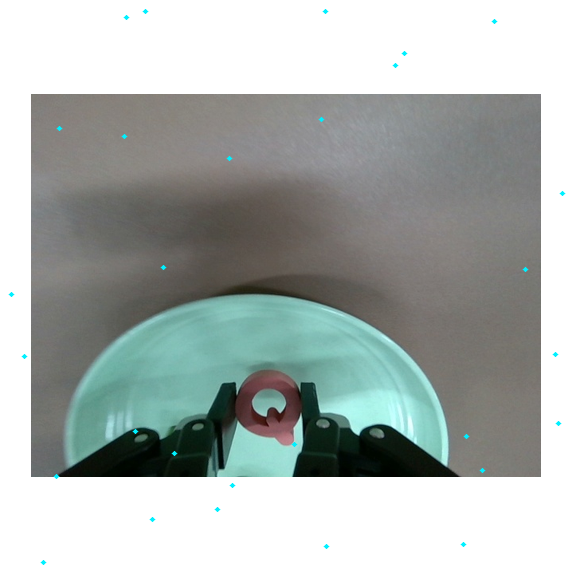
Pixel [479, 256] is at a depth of 15.2 centimeters.
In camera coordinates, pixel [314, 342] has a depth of 16.1 centimeters.
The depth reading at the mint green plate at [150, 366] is 16.5 centimeters.
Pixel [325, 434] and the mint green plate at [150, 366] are 10.3 centimeters apart.
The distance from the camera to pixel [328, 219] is 14.7 centimeters.
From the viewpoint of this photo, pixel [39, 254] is 15.1 centimeters away.
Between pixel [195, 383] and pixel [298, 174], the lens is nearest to pixel [298, 174].
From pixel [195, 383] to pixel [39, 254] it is 10.2 centimeters.
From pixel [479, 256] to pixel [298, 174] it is 9.8 centimeters.
